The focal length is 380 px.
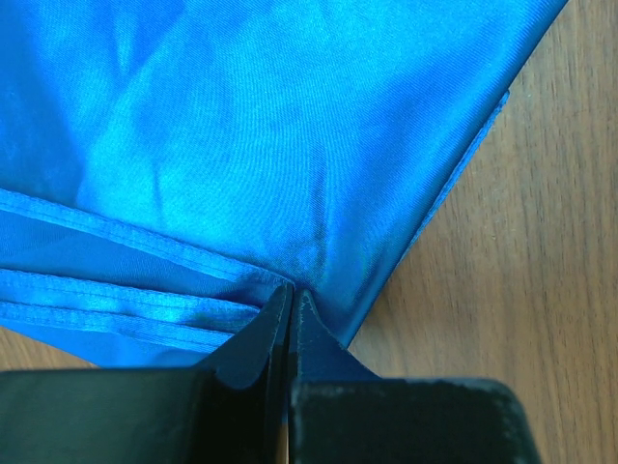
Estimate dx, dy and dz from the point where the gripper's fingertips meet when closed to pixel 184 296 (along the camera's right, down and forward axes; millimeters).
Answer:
(-45, 1, 6)

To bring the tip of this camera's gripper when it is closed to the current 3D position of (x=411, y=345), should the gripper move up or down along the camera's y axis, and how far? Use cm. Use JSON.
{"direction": "down", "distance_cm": 2.0}

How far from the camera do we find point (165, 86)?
5.41 inches

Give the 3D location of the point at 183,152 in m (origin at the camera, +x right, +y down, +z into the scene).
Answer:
(-0.050, -0.032, 0.143)

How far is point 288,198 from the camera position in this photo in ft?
0.455

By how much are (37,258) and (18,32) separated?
92 millimetres

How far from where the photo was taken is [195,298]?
0.154 m

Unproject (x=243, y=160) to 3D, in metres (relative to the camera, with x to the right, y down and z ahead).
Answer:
(-0.026, -0.027, 0.139)

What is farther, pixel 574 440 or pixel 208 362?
pixel 574 440

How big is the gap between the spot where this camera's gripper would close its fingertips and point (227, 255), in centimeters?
3.1

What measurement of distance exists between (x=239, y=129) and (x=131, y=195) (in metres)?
0.054

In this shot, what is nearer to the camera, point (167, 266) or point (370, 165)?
point (370, 165)

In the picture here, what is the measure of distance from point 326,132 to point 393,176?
0.027 metres

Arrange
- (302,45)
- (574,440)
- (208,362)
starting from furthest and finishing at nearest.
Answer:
(574,440)
(302,45)
(208,362)

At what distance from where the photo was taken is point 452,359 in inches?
5.81

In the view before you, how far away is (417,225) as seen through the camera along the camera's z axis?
0.434 feet

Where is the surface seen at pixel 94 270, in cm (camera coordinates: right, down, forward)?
(-9.6, 1.5, 16.3)

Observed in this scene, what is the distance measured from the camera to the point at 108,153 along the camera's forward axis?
0.148 meters

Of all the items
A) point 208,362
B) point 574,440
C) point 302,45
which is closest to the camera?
point 208,362

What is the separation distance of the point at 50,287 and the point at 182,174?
3.30 inches

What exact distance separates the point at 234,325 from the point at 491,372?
0.103 m

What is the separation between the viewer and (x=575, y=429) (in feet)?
0.475

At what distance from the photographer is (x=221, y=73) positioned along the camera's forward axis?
132 millimetres

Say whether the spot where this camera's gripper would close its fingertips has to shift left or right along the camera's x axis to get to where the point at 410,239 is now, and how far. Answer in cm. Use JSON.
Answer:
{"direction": "right", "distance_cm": 4.2}

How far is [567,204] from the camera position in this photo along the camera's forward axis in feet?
0.409

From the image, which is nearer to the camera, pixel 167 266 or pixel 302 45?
pixel 302 45
